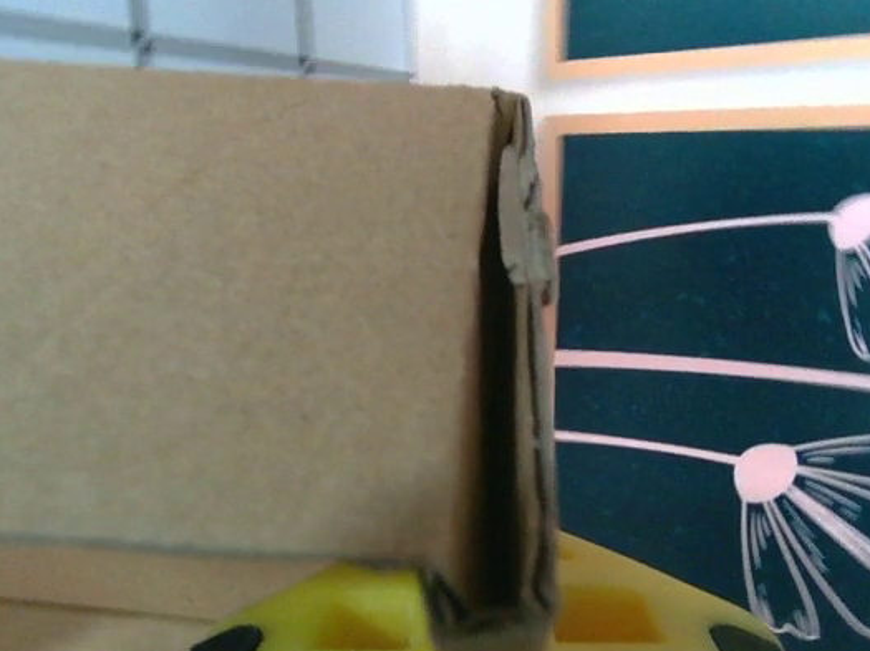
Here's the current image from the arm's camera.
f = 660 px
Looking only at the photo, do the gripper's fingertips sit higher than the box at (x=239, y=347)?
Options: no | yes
no
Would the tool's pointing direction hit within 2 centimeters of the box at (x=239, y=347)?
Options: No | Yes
No
